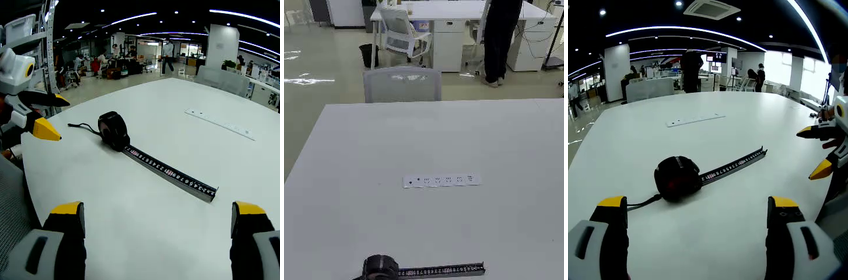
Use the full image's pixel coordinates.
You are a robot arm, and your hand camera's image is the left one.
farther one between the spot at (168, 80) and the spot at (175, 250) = the spot at (168, 80)
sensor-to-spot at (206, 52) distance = 4040 millimetres
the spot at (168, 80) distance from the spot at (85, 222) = 1084 millimetres
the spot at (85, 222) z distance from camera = 197 millimetres
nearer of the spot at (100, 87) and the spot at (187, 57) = the spot at (100, 87)
